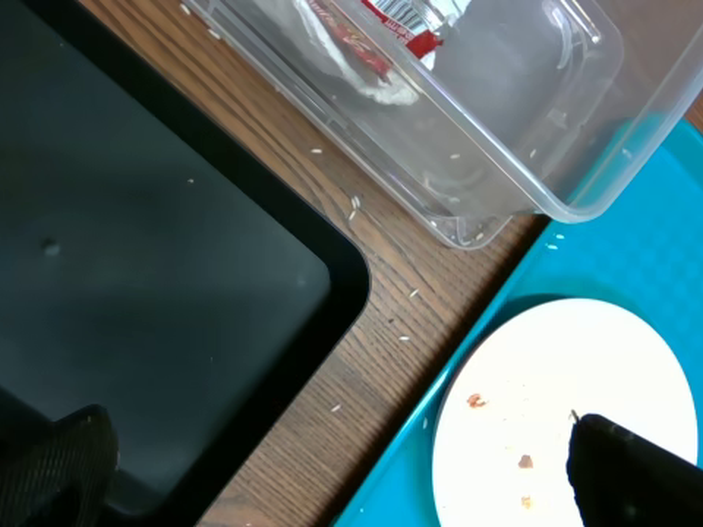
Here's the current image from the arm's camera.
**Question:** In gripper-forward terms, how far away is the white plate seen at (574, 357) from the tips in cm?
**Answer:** 17.6 centimetres

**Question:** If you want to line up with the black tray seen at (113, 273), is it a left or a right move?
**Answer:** left

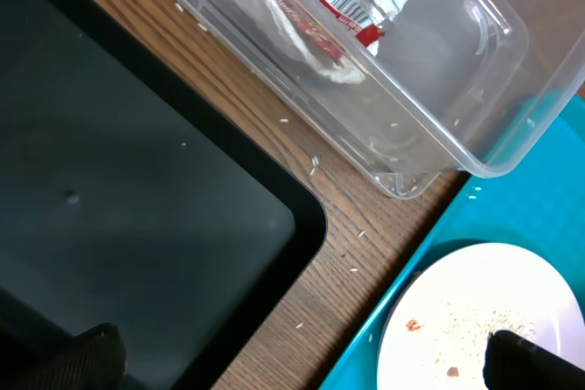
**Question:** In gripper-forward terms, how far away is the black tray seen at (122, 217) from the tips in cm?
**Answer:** 14.2 centimetres

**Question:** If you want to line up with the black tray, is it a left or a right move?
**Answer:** left

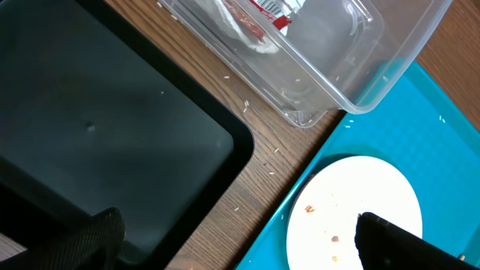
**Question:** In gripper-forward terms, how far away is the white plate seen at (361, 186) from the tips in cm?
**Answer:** 17.1 centimetres

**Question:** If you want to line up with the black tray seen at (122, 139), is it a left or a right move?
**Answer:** left

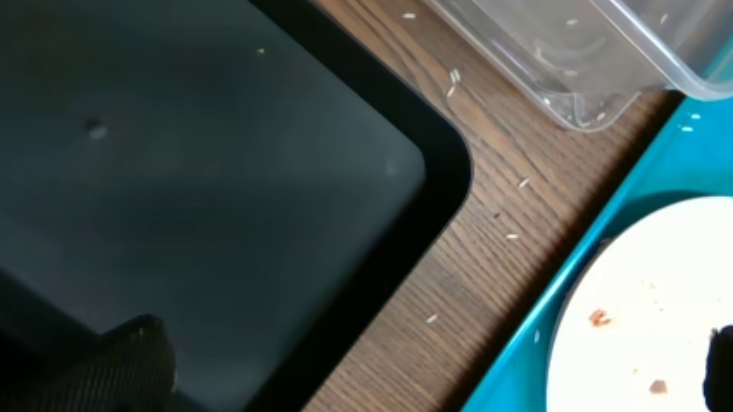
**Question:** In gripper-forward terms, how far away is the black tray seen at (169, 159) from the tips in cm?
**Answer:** 14.2 centimetres

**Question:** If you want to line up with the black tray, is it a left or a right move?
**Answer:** left

